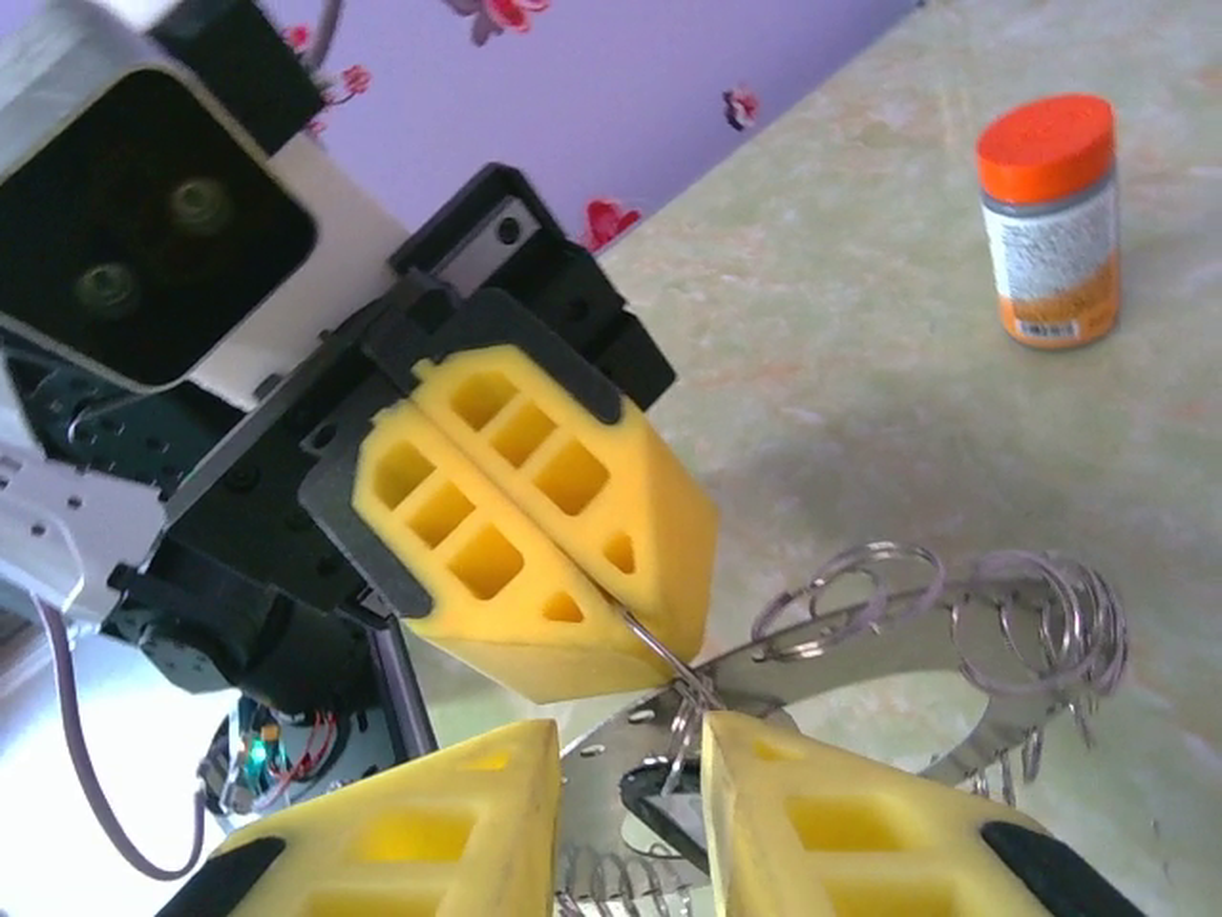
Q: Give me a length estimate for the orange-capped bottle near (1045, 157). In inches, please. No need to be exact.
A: 5 in
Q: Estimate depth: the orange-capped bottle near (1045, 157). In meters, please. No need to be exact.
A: 0.30 m
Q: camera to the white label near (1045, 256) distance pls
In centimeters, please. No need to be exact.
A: 33 cm
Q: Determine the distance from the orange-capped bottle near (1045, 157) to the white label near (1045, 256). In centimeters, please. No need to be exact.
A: 5 cm
